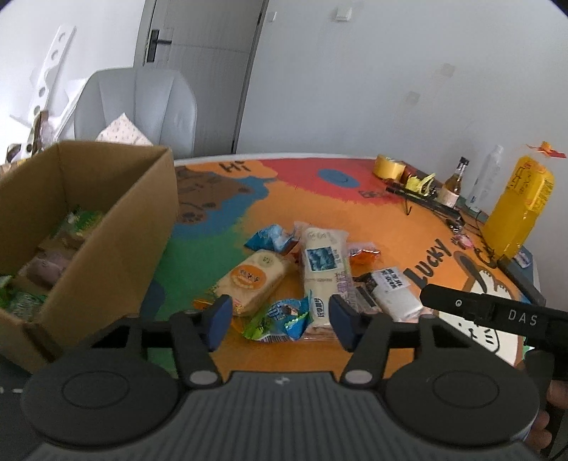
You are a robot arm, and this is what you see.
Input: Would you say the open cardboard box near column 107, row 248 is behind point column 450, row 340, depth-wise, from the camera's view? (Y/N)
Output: Y
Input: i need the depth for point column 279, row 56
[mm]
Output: 1447 millimetres
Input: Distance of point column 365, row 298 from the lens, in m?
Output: 0.241 metres
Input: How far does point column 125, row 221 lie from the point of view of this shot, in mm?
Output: 143 millimetres
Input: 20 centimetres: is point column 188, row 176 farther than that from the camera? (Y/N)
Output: Y
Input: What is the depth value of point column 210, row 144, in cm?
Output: 197.5 centimetres
